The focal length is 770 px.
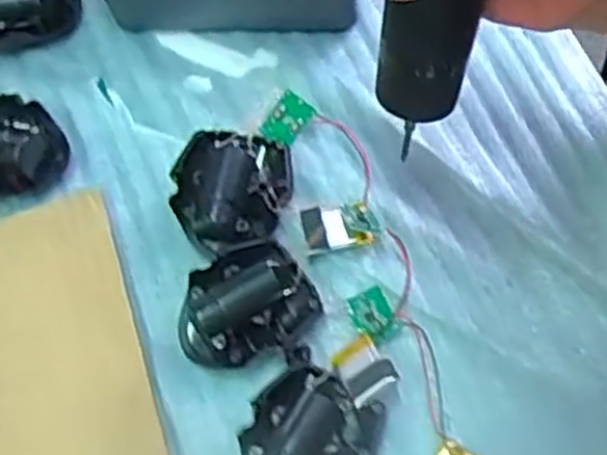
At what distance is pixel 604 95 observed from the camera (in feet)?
1.235

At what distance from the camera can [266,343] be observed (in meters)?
0.339

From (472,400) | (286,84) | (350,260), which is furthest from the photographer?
(286,84)

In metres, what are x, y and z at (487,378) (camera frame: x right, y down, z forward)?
(0.080, 0.066, 0.325)

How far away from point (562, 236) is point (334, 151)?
119mm

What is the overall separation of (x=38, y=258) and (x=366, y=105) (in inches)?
6.68

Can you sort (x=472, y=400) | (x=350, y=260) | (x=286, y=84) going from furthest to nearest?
(x=286, y=84) → (x=350, y=260) → (x=472, y=400)

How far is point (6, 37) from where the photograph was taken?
0.420 m

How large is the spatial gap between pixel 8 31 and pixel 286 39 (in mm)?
142

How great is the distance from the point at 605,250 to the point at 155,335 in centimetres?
20.9

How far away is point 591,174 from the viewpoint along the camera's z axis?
35.9 centimetres

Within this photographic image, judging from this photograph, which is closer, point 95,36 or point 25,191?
point 25,191

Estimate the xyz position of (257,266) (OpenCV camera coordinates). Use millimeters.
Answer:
(-20, 17, 346)

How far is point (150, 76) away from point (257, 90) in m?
0.059

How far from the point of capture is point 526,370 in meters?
0.324

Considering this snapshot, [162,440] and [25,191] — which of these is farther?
[25,191]

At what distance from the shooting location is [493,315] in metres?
0.335

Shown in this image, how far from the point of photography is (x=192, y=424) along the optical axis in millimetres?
336

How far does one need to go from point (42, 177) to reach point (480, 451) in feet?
0.801

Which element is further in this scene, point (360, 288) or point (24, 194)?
point (24, 194)

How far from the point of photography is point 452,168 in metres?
0.368

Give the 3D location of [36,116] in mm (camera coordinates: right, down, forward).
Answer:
(-128, -54, 396)

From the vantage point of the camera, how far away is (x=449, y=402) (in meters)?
0.324
